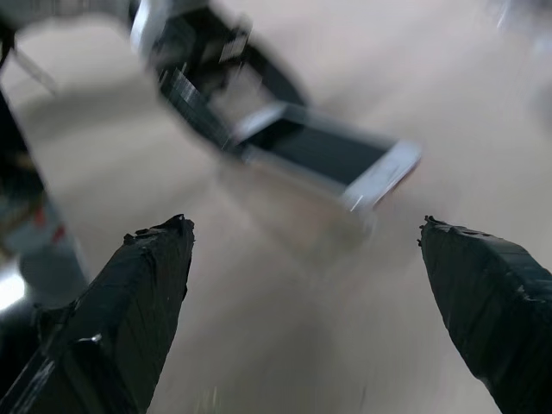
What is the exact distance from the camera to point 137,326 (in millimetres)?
64

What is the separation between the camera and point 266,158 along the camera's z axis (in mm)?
209

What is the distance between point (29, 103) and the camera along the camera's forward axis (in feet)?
1.10

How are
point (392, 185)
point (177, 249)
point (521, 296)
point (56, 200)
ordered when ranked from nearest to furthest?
point (521, 296)
point (177, 249)
point (392, 185)
point (56, 200)

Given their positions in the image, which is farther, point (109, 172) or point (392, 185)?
point (109, 172)

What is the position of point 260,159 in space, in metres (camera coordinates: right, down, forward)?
(-0.006, -0.029, 0.210)

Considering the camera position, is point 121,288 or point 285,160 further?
point 285,160

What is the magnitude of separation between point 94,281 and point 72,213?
22.3 cm

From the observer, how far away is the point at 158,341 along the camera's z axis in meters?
0.07

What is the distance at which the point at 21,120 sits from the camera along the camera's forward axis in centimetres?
32.5

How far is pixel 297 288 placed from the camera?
0.21 metres

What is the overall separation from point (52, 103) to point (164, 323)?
1.131 ft

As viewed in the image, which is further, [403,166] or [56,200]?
[56,200]

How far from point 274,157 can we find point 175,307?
0.451 ft

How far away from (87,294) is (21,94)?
386 mm

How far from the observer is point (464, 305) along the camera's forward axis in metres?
0.08

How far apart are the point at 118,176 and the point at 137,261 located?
8.65 inches

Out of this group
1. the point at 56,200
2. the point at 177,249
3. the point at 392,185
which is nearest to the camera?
the point at 177,249

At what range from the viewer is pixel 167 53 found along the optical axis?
214 mm

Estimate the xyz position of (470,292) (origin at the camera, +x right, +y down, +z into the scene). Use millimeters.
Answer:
(44, 19, 75)

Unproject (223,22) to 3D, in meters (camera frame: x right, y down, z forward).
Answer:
(-0.032, -0.123, 0.226)

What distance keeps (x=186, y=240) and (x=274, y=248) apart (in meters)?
0.13

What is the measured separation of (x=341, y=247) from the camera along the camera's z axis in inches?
8.63
